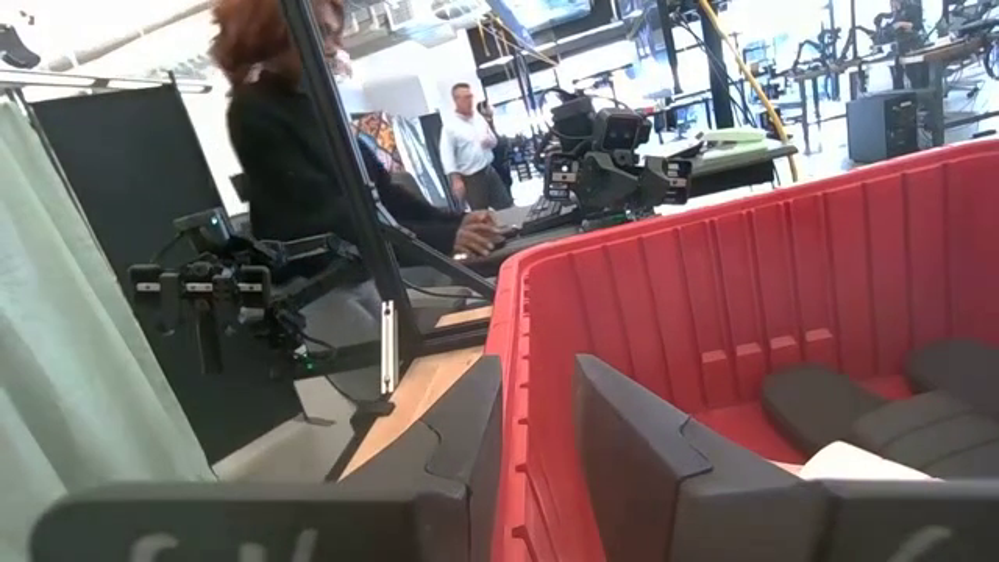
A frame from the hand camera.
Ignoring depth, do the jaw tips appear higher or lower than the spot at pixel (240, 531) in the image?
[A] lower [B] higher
[B]
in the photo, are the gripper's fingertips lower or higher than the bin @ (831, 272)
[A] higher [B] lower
[B]
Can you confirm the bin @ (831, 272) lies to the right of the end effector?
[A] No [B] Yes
[B]
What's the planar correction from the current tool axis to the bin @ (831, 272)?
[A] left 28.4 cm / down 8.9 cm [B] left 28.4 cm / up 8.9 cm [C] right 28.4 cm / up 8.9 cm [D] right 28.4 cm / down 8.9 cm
[D]
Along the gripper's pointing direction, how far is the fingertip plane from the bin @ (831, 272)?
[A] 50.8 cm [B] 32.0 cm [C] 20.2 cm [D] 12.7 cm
[B]
